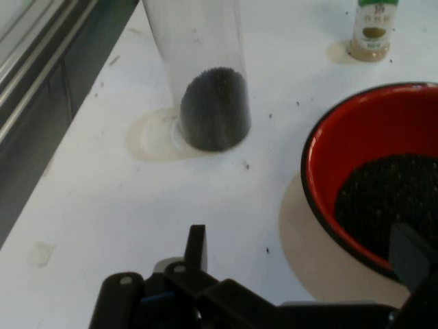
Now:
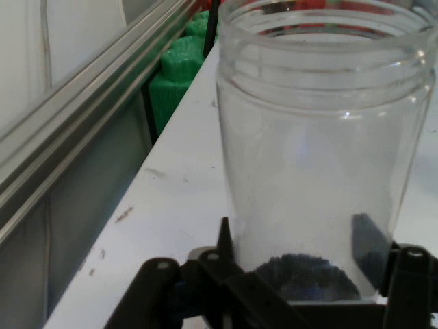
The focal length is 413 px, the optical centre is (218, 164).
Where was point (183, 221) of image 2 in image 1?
[153, 62]
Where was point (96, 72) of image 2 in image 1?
out of view
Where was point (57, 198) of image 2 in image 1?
[70, 64]
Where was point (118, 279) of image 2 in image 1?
[112, 97]
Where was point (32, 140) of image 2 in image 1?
[43, 13]
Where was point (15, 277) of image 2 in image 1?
[48, 124]
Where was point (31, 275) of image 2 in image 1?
[60, 123]
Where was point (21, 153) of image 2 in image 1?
[37, 23]
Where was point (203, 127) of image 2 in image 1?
out of view
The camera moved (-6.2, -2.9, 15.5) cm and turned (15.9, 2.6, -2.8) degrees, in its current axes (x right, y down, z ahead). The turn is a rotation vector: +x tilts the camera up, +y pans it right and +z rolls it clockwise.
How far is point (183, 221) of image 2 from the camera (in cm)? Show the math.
In image 1: (153, 62)
Lens distortion: small
Corrected for the turn = (153, 62) rotated by (-15.9, -2.6, 2.8) degrees = (138, 175)
Shift in y = 175 - 221 = -46 px
Pixels from centre = 175 - 164 = 11 px
Depth = (focal length * move down - pixels from centre * move ahead) / shift = (413 * (-2.9) - 11 * 15.5) / (-46) = (-1197.7 - 170.5) / (-46) = -1368.2 / (-46) = 29.7 cm
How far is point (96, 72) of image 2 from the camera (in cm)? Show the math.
In image 1: out of view, so can't triangulate
Depth by eye ~ 55.9 cm
